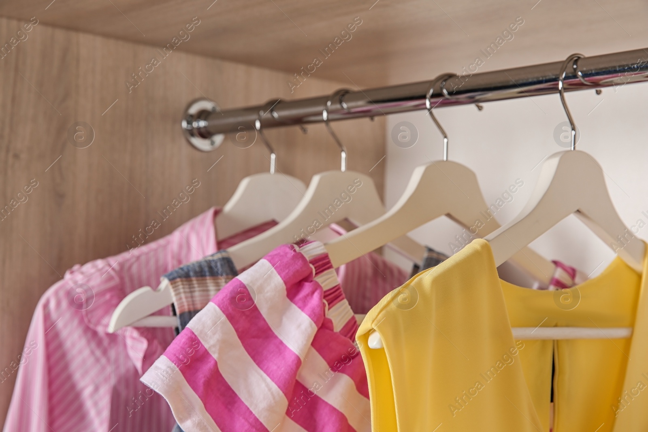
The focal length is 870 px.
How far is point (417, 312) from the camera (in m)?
0.63
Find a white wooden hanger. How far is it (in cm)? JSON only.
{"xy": [552, 207], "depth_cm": 73.1}
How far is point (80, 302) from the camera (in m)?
0.80
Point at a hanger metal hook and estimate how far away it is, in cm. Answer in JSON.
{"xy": [562, 89], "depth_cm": 71.7}
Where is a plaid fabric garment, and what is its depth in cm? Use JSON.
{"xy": [198, 284], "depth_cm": 73.7}
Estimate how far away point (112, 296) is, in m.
0.82
